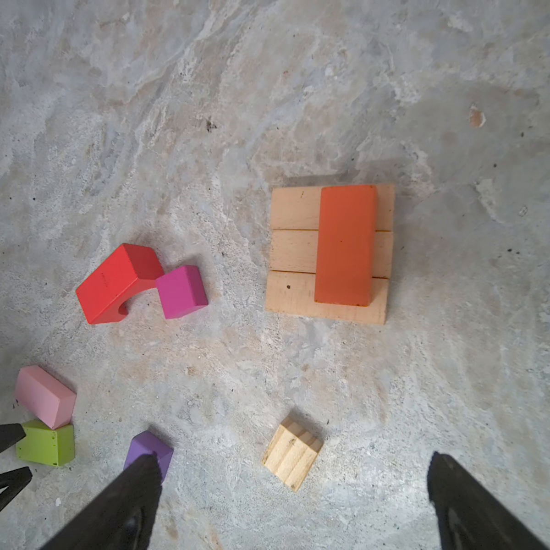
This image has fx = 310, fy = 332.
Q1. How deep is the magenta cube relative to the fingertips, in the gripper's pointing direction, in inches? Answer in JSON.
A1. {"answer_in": 5.5}

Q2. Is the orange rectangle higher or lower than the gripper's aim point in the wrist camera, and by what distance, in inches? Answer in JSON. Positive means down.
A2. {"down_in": -1.4}

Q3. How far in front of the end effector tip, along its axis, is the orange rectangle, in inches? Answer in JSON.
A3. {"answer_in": 3.9}

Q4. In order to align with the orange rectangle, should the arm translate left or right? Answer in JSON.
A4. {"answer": "right"}

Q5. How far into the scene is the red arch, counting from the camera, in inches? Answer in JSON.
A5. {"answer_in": 8.9}

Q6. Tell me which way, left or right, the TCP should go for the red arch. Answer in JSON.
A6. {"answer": "left"}

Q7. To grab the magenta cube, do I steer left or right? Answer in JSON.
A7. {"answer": "left"}

